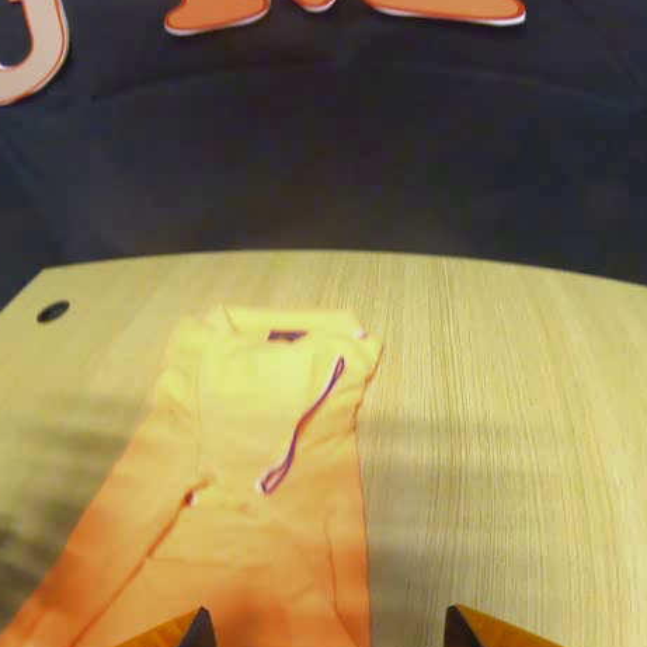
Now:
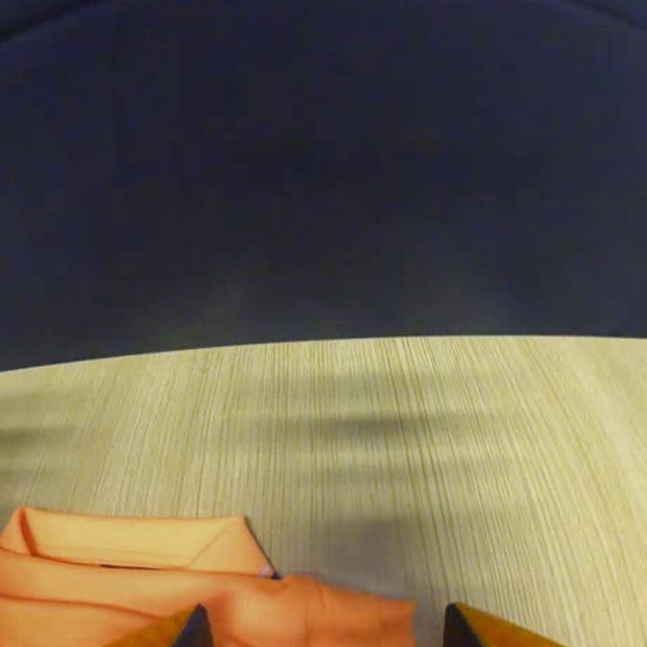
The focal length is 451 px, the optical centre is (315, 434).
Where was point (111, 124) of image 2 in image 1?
[309, 133]
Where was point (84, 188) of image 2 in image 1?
[288, 161]
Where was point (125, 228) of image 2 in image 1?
[305, 184]
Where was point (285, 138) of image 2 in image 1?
[392, 152]
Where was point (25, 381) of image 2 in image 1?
[212, 266]
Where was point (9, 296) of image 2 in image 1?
[220, 212]
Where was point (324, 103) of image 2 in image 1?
[411, 138]
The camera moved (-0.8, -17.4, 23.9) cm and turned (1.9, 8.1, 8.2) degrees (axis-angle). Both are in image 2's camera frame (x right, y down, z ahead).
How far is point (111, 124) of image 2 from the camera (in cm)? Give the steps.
Same point in image 1: (309, 133)
Lens distortion: too large to triangulate
Depth by eye ≈ 16.8 cm
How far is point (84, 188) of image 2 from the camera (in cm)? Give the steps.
Same point in image 1: (288, 161)
Lens distortion: too large to triangulate
Depth by eye ≈ 20.6 cm
